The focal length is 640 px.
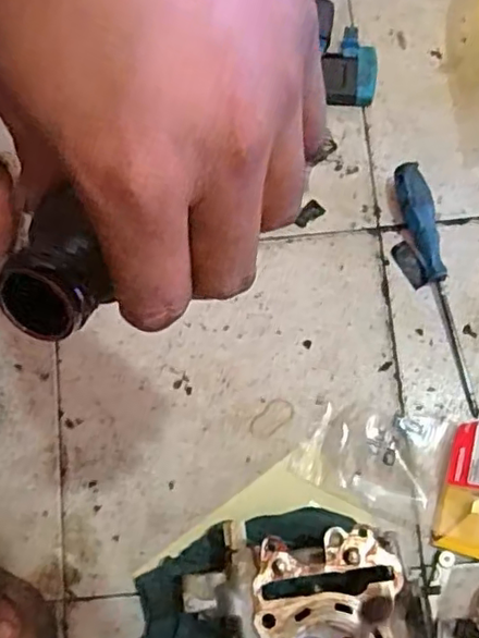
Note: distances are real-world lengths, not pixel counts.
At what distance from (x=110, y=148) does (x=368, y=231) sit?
475mm

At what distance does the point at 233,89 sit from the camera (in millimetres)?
137

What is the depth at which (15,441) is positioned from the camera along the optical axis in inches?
21.93

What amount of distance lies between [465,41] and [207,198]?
0.58 m

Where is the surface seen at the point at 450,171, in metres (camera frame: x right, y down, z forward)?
(0.198, -0.134, 0.596)

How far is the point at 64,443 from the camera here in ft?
1.82

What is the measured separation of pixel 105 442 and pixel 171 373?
83mm

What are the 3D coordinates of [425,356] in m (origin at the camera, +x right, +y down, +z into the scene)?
(0.165, 0.035, 0.549)

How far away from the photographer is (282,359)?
554 mm

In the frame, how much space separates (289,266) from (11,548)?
33.9 cm

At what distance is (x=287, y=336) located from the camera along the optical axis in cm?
56.2

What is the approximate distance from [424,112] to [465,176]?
0.242 feet

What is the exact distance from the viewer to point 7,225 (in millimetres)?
544

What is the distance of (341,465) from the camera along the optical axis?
20.36 inches

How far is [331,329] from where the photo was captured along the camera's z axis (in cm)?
56.2

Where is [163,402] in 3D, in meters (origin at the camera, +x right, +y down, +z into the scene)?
(-0.064, 0.075, 0.555)

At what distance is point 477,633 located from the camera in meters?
0.47

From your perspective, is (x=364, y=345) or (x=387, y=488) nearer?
(x=387, y=488)

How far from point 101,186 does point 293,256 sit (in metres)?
0.45
